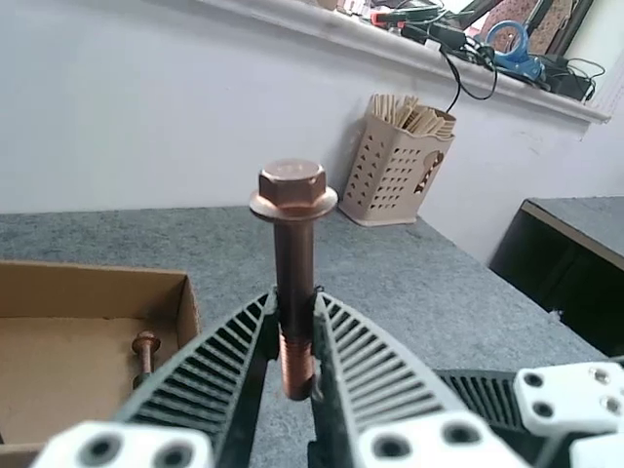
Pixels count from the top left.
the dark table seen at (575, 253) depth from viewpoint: 92.9 centimetres
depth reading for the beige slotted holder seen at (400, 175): 60.4 centimetres
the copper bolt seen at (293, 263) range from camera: 10.8 centimetres
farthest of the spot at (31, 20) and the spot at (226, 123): the spot at (226, 123)
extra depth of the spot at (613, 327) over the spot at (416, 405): 86.5 centimetres
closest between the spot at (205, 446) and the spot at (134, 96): the spot at (205, 446)
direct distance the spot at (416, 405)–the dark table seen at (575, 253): 100.0 centimetres
